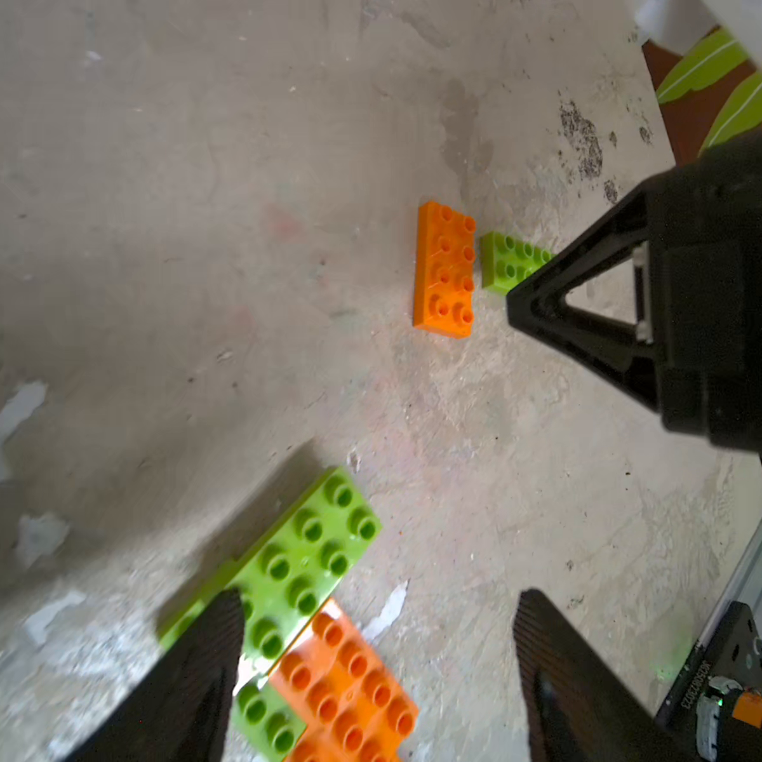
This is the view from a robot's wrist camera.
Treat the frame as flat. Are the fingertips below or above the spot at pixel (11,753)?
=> above
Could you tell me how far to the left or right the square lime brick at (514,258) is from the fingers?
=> 0.077 m to the right
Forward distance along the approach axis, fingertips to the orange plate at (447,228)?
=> 0.173 m
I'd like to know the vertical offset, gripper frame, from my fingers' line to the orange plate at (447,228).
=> 0.050 m up
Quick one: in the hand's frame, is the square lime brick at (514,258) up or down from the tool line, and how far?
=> 0.031 m up
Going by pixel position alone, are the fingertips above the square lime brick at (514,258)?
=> no
